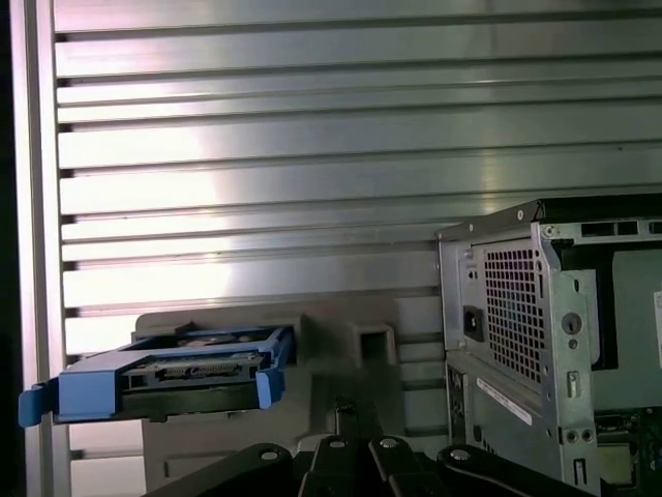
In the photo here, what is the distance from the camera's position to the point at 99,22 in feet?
1.161

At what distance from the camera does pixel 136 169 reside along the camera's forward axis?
0.351 m

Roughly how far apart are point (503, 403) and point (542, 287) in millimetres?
82

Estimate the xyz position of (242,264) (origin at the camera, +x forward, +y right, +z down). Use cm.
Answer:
(35.0, -7.6, 0.9)

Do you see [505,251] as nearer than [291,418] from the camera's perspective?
Yes

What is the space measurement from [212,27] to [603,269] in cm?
35.2

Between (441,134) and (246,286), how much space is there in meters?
0.214

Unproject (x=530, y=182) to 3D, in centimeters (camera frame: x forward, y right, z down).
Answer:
(35.8, 17.5, -6.2)

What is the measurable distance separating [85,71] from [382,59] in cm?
26.0

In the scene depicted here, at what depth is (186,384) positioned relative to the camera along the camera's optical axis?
0.632 ft

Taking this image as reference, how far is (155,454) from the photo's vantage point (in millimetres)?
334

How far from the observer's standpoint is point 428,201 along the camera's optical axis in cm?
35.5

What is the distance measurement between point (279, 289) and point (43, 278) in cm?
20.3

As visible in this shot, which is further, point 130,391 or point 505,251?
point 505,251

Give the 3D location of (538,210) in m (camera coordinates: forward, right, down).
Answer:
(0.185, 0.094, -0.019)

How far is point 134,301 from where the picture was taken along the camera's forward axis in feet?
1.139

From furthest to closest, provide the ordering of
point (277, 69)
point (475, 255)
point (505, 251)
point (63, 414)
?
point (277, 69), point (475, 255), point (505, 251), point (63, 414)

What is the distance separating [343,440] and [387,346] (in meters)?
0.199

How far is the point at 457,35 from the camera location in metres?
0.360

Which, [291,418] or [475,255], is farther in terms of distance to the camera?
[291,418]

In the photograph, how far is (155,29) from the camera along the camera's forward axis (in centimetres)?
35.6

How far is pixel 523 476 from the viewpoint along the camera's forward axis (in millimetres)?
95

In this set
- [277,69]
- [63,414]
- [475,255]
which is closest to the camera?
[63,414]
